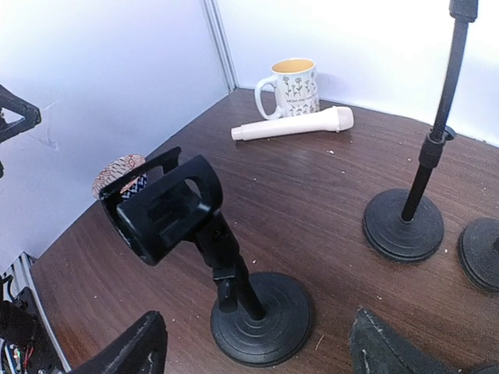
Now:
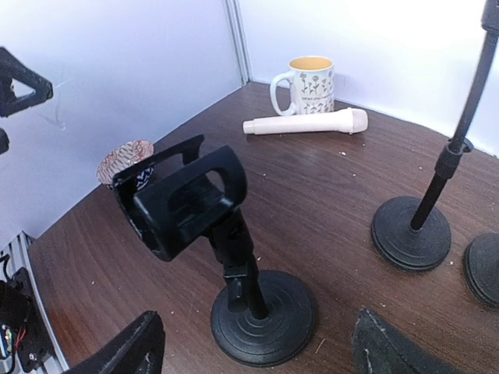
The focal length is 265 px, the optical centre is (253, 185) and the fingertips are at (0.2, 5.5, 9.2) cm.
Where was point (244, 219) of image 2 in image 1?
[226, 222]
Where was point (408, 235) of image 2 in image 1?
[399, 227]
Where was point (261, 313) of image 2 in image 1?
[258, 314]
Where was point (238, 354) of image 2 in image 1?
[240, 356]
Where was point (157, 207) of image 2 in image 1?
[137, 216]
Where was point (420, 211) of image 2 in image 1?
[409, 202]
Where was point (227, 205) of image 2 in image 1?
[205, 210]
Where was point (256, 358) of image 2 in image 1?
[256, 358]
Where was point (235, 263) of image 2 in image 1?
[223, 265]
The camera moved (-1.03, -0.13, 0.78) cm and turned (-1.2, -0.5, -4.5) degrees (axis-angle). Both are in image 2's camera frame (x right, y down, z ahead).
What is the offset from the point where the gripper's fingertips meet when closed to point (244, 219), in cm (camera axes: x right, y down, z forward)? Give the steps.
Same point in image 1: (226, 222)
Lens distortion: small
Corrected for the turn = (226, 222) rotated by (1.2, 0.5, 4.5) degrees = (226, 214)
Shift in x = 226 − 244 = -18 px
Pixels from centre = 226 − 253 = -27 px
Depth = (focal length × move right − pixels from centre × move ahead) ÷ shift = (265 × (-1.03) − (-27) × 0.78) ÷ (-18) = (-272.95 − (-21.06)) ÷ (-18) = -251.89 ÷ (-18) = 14.0 cm
Right of the camera = (x − centre x) × depth ÷ focal length = (244 − 253) × 14.0 ÷ 265 = -0.5 cm
Down from the camera = (y − centre y) × depth ÷ focal length = (219 − 185) × 14.0 ÷ 265 = 1.8 cm
From the fingertips = (right, down, depth) − fingertips = (-0.5, 1.8, 14.0) − (0.2, 5.5, 9.2) = (-0.7, -3.7, 4.8) cm
Between the fingers? no
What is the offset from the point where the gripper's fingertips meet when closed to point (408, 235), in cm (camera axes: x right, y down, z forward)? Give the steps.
Same point in image 1: (399, 227)
Lens distortion: too large to triangulate
Depth by eye ≈ 28.4 cm
Right of the camera ≈ 19.1 cm
Down from the camera ≈ 6.2 cm
From the fingertips = (right, down, depth) − fingertips = (19.1, 6.2, 28.4) − (0.2, 5.5, 9.2) = (18.9, 0.7, 19.2) cm
Between the fingers? no
